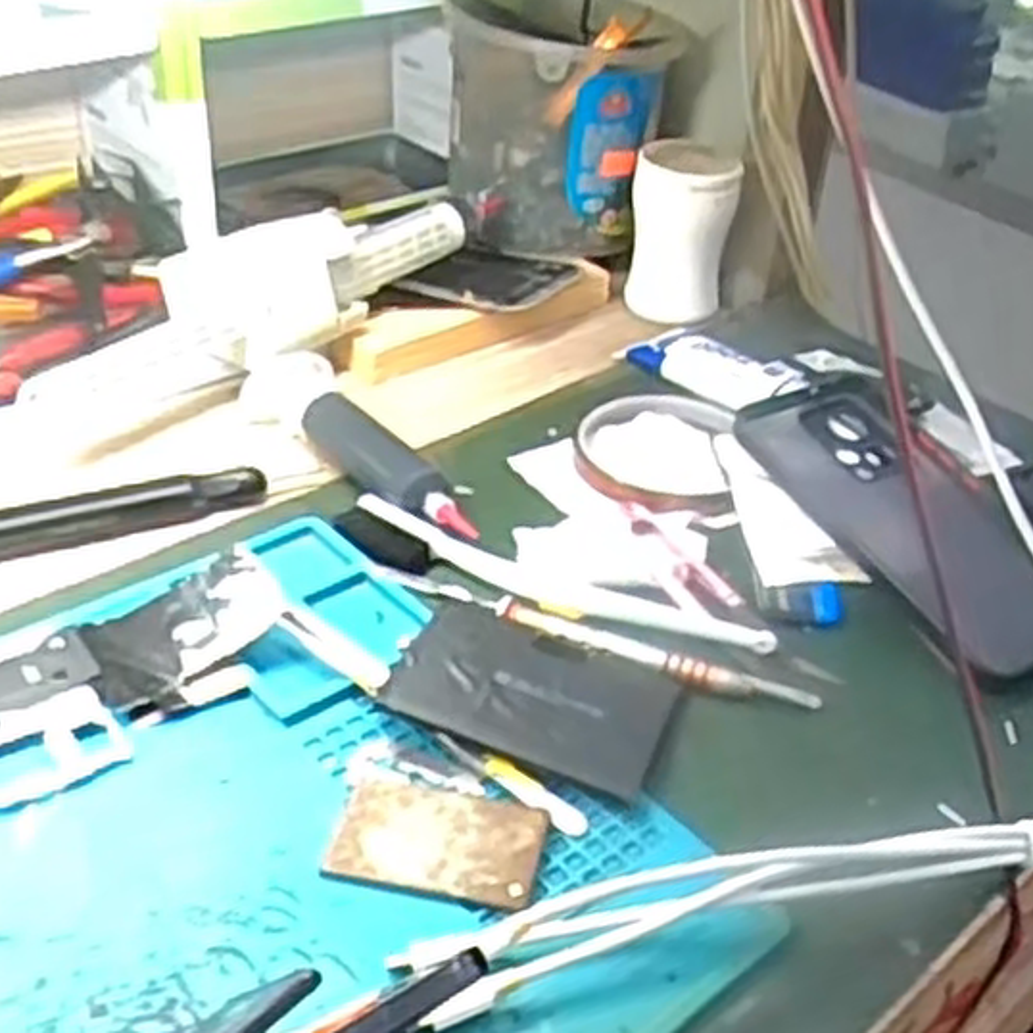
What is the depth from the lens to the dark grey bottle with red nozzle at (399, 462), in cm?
52.9
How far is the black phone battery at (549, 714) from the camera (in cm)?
43.7
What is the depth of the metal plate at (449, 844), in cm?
38.9
